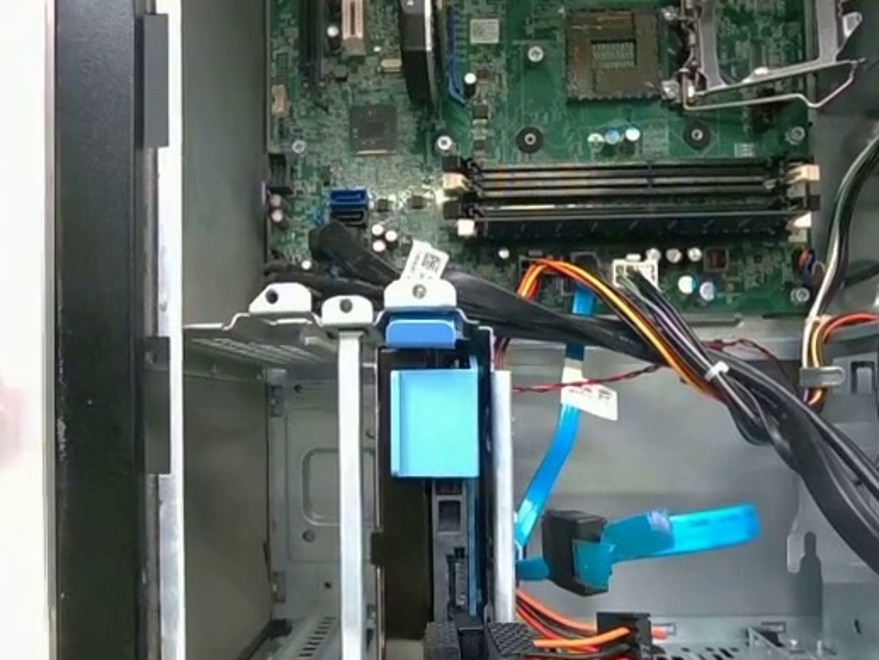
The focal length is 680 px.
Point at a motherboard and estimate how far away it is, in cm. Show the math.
Location: (499, 123)
Endpoints: (271, 147), (808, 147)
Apparent size = 808 − 271 = 537 px
Physical size ≈ 24.0 cm
Depth = focal length × physical size ÷ apparent size = 680 × 24.0 ÷ 537 = 30.4 cm
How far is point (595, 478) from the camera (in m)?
0.317
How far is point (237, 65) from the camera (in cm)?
26.9
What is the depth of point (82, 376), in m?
0.149
